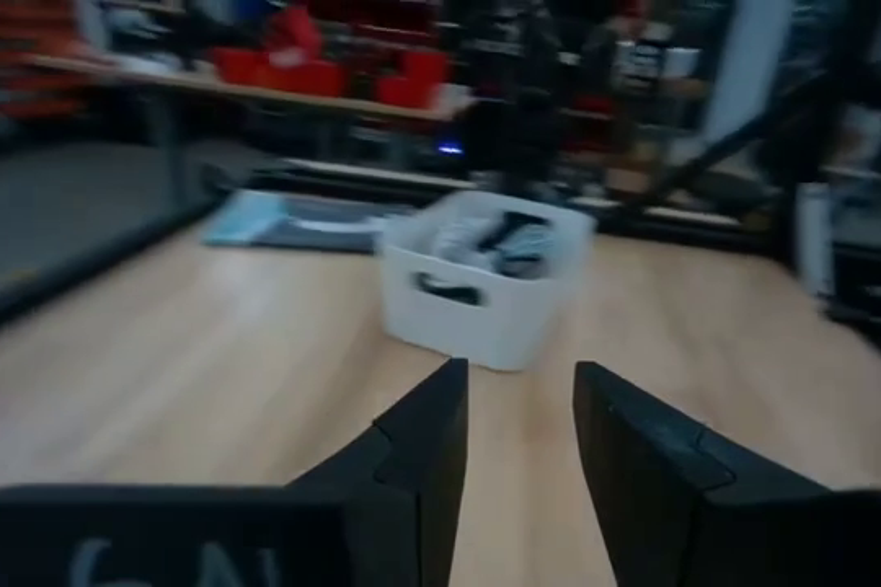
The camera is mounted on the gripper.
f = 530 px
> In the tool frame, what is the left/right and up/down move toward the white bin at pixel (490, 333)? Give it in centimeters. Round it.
left by 1, down by 10
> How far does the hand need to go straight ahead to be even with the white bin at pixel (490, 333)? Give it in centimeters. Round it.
26
